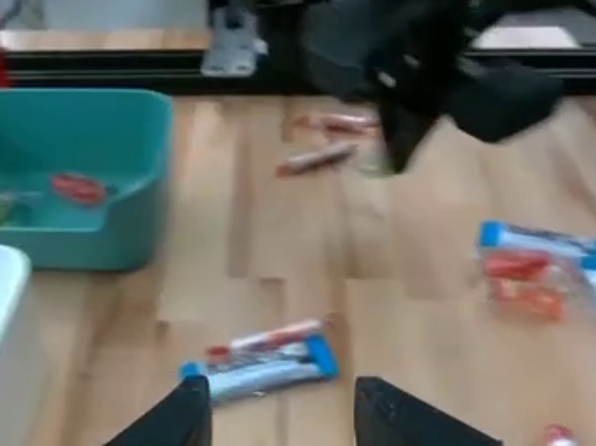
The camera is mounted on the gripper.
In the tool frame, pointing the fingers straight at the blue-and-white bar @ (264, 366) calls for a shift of 0.3 inches right and 4.0 inches down.
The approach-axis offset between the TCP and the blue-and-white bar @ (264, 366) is 8.5 inches.
